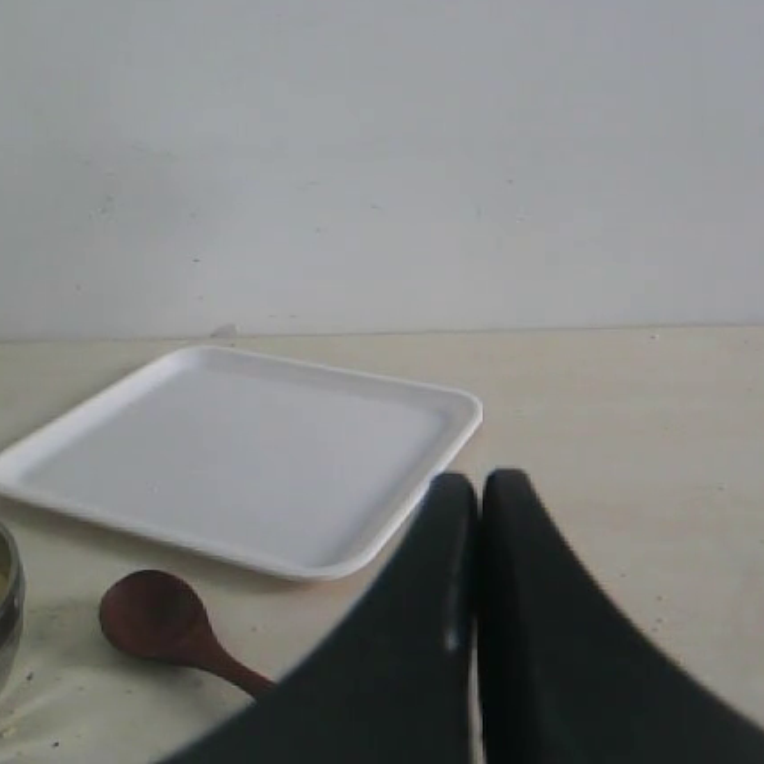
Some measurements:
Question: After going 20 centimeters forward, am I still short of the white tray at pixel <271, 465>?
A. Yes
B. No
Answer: A

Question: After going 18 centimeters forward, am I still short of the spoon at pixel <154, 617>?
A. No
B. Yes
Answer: B

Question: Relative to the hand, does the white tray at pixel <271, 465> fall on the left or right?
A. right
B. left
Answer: B

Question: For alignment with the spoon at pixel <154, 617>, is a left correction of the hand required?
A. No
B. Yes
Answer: B

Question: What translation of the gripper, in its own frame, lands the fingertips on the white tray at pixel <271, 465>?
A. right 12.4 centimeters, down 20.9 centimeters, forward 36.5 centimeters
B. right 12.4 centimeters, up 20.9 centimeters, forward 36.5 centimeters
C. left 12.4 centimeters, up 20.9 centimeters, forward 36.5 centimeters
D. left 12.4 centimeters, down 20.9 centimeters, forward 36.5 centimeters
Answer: D

